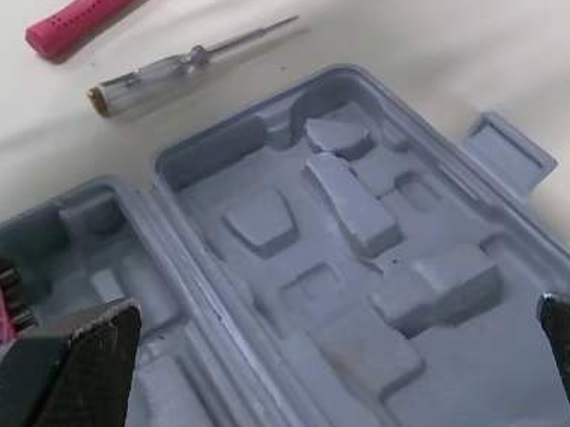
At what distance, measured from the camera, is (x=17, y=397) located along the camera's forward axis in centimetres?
6.3

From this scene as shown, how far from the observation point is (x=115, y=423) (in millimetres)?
85

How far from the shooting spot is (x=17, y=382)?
0.215 feet

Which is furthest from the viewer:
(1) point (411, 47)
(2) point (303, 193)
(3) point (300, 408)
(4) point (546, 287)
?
(1) point (411, 47)

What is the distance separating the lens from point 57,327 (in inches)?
3.18

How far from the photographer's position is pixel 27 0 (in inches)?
16.02

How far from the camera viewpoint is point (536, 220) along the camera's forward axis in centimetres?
23.4

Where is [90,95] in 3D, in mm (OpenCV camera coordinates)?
(-105, -63, 324)

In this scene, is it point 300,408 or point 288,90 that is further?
point 288,90

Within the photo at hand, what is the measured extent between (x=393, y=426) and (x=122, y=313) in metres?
0.133

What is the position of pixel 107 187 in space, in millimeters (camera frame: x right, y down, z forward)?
(-79, -11, 262)

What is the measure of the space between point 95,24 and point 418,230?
9.75 inches

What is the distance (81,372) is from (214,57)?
29.7 cm

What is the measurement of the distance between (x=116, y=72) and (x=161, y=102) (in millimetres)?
43

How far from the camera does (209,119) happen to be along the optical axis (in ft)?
1.041

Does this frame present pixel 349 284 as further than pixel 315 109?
No

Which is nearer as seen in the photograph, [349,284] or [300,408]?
[300,408]

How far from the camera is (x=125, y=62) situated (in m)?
0.356

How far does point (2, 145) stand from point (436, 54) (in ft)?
0.795

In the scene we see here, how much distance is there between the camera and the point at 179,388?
20.8 cm

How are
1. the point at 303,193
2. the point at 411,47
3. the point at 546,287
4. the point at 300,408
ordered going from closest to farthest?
1. the point at 300,408
2. the point at 546,287
3. the point at 303,193
4. the point at 411,47

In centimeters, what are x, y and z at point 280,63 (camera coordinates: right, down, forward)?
(-0.3, -8.4, 34.1)

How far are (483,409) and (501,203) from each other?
3.40 inches
